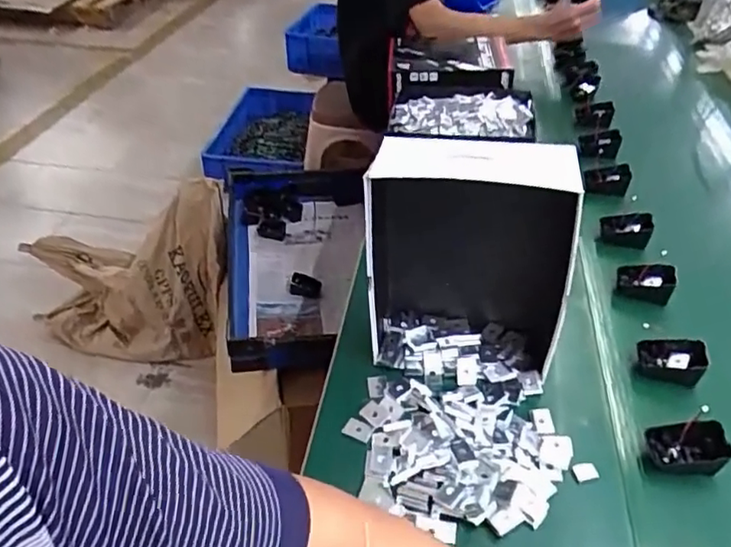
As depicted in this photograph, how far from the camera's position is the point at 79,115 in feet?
7.892

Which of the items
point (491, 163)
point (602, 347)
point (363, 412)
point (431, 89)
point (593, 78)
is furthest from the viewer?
point (593, 78)

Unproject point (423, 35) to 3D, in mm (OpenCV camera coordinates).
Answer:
(133, -542, 1375)

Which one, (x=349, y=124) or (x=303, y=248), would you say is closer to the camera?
(x=303, y=248)

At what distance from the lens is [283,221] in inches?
58.30

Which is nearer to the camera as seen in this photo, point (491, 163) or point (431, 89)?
point (491, 163)

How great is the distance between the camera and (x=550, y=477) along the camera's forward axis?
559mm

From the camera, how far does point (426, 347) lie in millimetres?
681

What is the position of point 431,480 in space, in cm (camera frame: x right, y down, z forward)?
(6.0, 18.7, 54.6)

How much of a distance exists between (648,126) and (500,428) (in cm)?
108.1

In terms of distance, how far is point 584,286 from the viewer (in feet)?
2.520

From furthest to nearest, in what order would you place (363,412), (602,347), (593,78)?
(593,78)
(602,347)
(363,412)

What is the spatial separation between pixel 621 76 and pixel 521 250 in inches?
32.13

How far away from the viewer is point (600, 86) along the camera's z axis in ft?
4.067

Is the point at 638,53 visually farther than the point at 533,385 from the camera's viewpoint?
Yes

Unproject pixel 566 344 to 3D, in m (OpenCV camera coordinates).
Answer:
(0.228, 0.081, 0.685)

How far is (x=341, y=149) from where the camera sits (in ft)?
6.041

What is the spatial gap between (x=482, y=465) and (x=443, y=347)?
150 millimetres

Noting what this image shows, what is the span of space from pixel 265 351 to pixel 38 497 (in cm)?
86.7

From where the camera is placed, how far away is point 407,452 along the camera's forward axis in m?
0.568

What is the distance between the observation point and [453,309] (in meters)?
0.722

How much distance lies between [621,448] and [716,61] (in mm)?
1107

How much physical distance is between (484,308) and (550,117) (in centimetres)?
74.0
